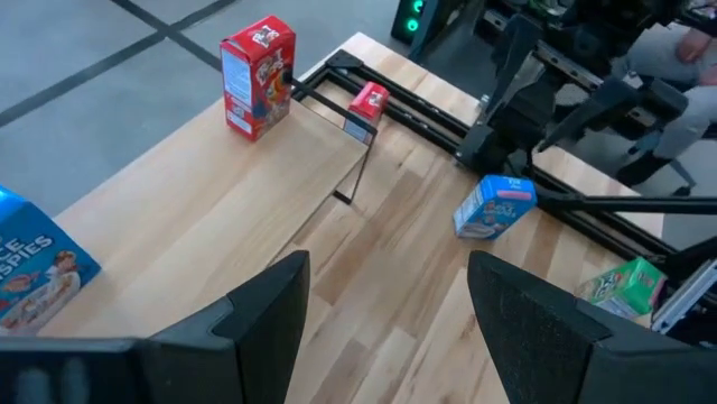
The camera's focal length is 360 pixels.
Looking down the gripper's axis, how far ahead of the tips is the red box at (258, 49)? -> around 29.3 centimeters
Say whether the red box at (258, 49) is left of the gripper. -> yep
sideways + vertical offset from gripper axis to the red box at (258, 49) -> 11.3 centimeters to the left / 7.8 centimeters up
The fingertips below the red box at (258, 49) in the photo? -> yep
